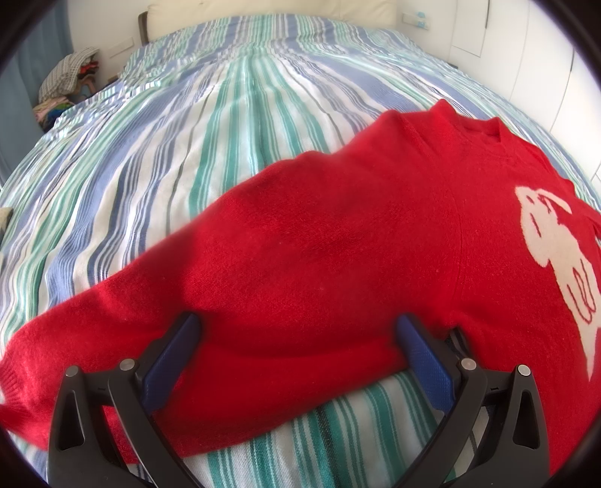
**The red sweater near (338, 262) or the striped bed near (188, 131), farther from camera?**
striped bed

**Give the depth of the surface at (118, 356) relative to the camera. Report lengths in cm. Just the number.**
6.9

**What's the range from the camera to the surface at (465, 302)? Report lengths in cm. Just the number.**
8.7

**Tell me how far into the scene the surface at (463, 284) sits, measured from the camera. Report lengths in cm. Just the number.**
9.1

